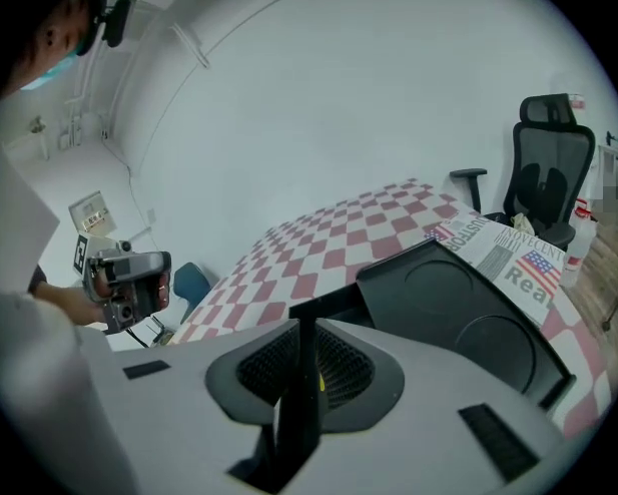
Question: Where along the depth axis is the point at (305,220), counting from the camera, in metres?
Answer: 0.867m or so.

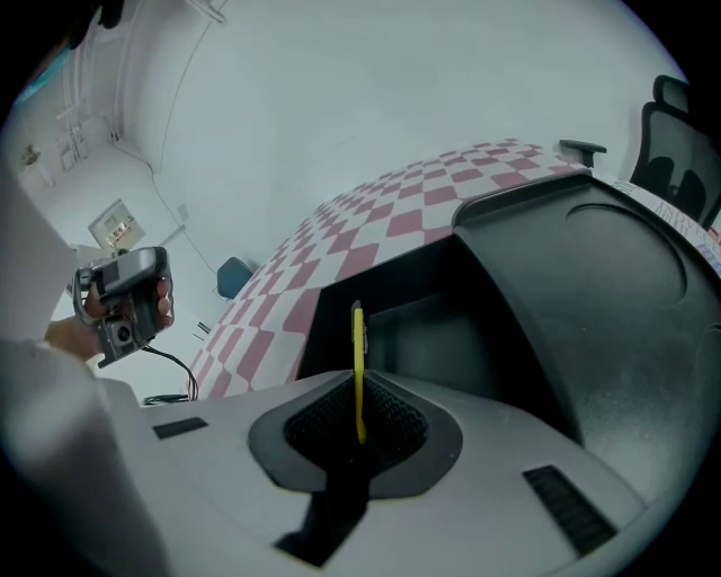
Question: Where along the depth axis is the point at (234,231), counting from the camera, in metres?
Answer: 1.348m or so.

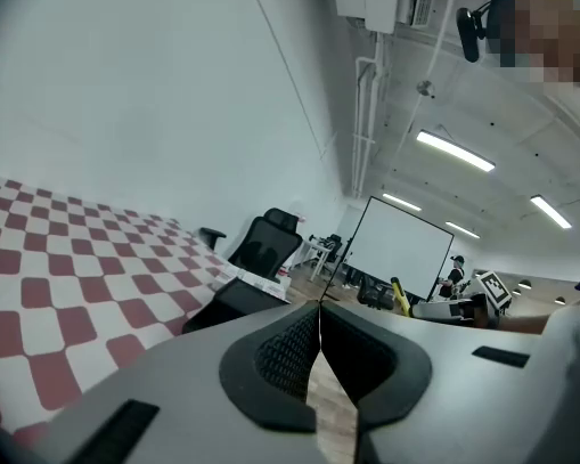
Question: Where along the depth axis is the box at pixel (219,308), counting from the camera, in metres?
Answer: 0.411m or so.

